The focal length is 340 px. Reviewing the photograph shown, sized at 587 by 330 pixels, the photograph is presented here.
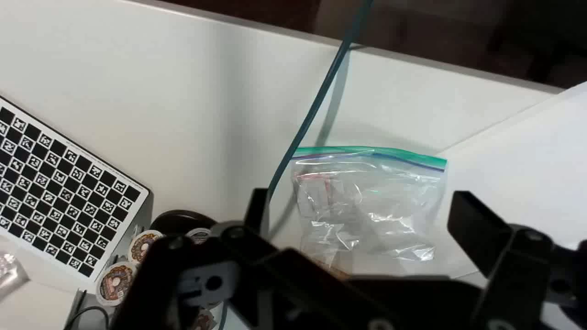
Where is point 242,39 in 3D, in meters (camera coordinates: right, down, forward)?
(-0.058, -0.137, 0.362)

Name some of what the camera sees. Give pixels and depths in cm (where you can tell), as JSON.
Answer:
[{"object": "checkered board", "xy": [55, 197], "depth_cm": 51.9}, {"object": "clear zip bag", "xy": [371, 197]}]

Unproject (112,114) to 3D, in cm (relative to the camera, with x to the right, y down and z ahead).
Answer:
(-24.8, -6.9, 45.4)

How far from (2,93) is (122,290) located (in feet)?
1.088

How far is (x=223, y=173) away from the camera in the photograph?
471 mm

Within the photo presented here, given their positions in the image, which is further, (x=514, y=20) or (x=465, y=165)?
(x=514, y=20)

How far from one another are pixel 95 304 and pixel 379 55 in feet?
1.368

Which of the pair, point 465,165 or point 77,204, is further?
point 77,204

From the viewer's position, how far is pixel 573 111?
0.329m

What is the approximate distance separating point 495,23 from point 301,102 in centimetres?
94.4

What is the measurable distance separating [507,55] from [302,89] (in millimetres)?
973

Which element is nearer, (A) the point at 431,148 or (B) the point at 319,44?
(B) the point at 319,44

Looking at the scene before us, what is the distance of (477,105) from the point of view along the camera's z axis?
0.348 m

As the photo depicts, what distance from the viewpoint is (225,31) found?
0.361 metres

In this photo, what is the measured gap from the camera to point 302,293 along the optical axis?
8.1 centimetres

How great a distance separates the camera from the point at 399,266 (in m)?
0.483

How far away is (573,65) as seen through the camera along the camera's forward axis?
1021 millimetres

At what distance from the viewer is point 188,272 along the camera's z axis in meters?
0.098
